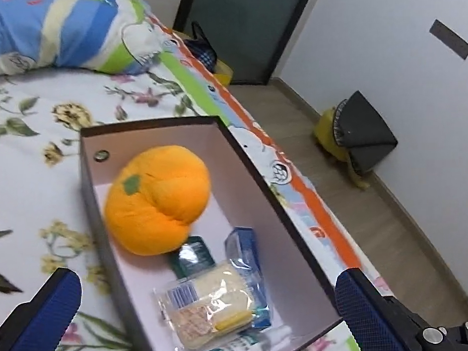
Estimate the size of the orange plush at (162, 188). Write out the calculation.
Actual size ≈ 13.9 cm
Endpoints: (127, 249), (186, 149)
Size in pixels = sqrt((186 - 127)^2 + (249 - 149)^2) = 116 px
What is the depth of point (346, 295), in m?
0.098
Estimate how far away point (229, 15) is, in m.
1.517
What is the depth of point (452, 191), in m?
1.260
